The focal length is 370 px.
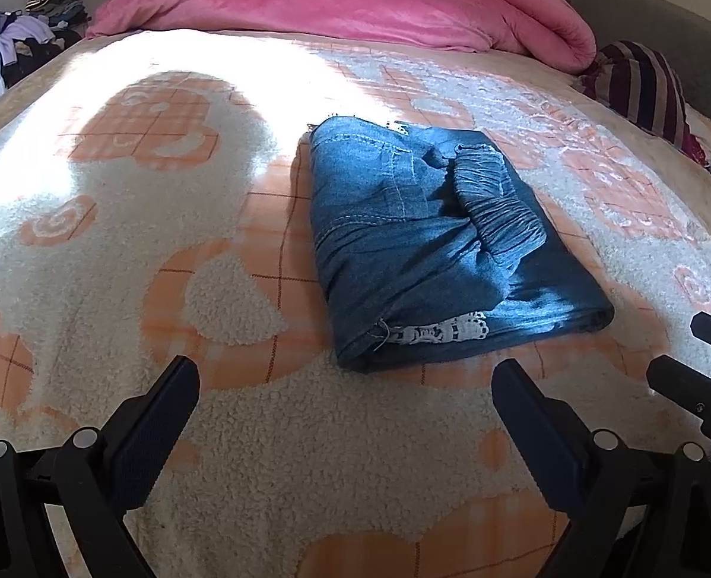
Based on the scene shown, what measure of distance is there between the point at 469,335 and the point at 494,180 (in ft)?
0.342

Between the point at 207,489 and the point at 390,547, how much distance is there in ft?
0.268

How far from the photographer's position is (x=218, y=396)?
0.157 meters

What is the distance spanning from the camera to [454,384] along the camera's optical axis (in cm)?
18.1

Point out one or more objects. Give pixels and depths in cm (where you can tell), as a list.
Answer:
- striped pillow [640, 87]
- rolled pink duvet [349, 4]: 64.0 cm

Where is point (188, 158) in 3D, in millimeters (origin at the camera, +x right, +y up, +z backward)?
(-142, 109, -272)

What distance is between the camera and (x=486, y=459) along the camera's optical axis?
0.514 ft

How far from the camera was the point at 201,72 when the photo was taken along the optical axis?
41.3cm

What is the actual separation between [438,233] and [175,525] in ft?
0.607

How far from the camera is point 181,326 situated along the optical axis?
0.175 meters

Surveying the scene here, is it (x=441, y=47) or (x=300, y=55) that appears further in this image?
(x=441, y=47)

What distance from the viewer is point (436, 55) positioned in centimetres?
70.3

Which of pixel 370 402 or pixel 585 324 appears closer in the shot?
pixel 370 402

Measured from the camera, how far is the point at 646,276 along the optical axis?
0.869 ft

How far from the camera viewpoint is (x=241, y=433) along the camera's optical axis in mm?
149

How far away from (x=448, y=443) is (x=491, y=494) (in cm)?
3.5

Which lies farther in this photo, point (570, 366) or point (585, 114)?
point (585, 114)

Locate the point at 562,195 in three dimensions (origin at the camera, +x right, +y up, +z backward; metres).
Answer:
(0.222, 0.096, -0.335)
